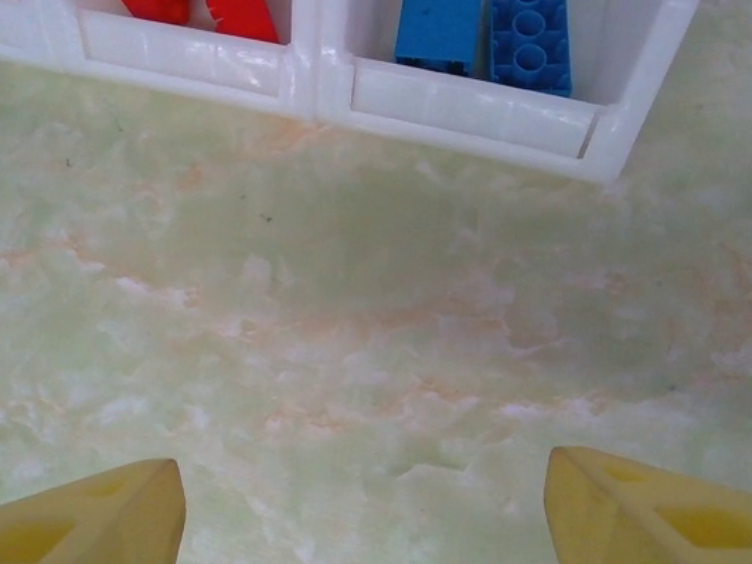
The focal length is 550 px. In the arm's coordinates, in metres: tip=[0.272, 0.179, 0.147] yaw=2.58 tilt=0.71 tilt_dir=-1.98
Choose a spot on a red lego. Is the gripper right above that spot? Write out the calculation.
Red lego: pixel (237, 3)
Going straight down, the gripper lands at: (404, 439)
Gap right in the picture ~ -0.062 m
Gap up in the picture ~ 0.182 m
Picture right, in the arm's axes = (cos(yaw), sin(yaw)) = (cos(2.58), sin(2.58)) = (-0.846, 0.533)
Picture up, in the arm's axes = (-sin(yaw), cos(yaw)) = (-0.533, -0.846)
Move = gap right * picture right + gap up * picture up = -0.062 * (-0.846, 0.533) + 0.182 * (-0.533, -0.846) = (-0.045, -0.187) m
Target = tip + move = (0.272, 0.179) + (-0.045, -0.187) = (0.227, -0.008) m
Length of the move = sqrt((-0.045)**2 + (-0.187)**2) = 0.192 m
Lined up (within 0.02 m)? 0.192 >= 0.02, so no
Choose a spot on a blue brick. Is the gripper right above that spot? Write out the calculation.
Blue brick: pixel (441, 6)
Going straight down, the gripper lands at: (404, 439)
Gap right in the picture ~ 0.025 m
Gap up in the picture ~ 0.169 m
Picture right, in the arm's axes = (cos(yaw), sin(yaw)) = (cos(2.58), sin(2.58)) = (-0.846, 0.533)
Picture up, in the arm's axes = (-sin(yaw), cos(yaw)) = (-0.533, -0.846)
Move = gap right * picture right + gap up * picture up = 0.025 * (-0.846, 0.533) + 0.169 * (-0.533, -0.846) = (-0.111, -0.130) m
Target = tip + move = (0.272, 0.179) + (-0.111, -0.130) = (0.161, 0.049) m
Length of the move = sqrt((-0.111)**2 + (-0.130)**2) = 0.171 m
Lined up (within 0.02 m)? 0.171 >= 0.02, so no
